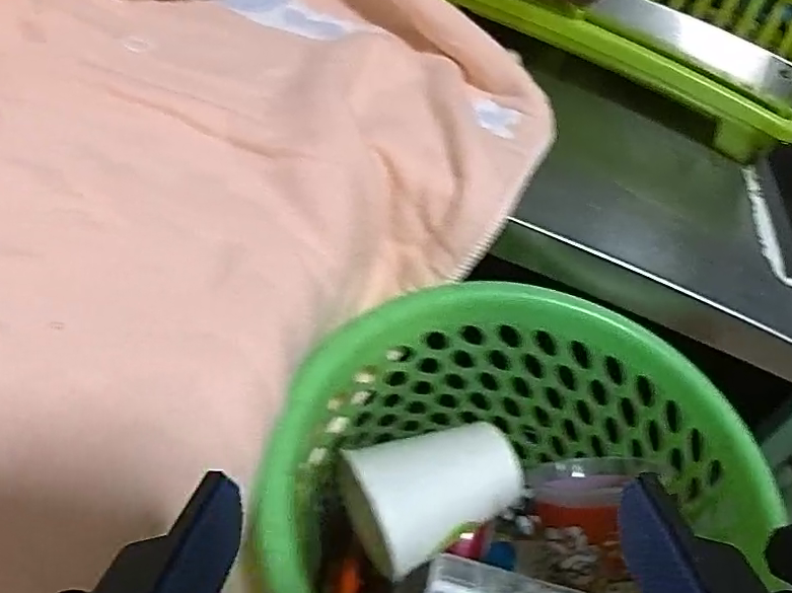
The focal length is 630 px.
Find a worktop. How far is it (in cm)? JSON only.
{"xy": [638, 213], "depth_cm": 39.6}
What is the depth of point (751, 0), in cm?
39.9
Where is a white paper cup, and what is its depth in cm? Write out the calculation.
Pixel: (432, 502)
Opposite edges: (399, 440), (462, 533)
Apparent span = √((462 − 399)² + (533 − 440)²) = 112 px
Physical span ≈ 5.9 cm
Depth = focal length × physical span ÷ apparent span = 630 × 5.9 ÷ 112 = 33.2 cm
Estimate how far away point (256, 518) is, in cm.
23.2
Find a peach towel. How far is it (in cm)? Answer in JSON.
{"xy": [21, 151], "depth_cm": 27.2}
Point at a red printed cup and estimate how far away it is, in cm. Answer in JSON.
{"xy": [573, 526], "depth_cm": 32.2}
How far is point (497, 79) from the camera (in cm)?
42.2
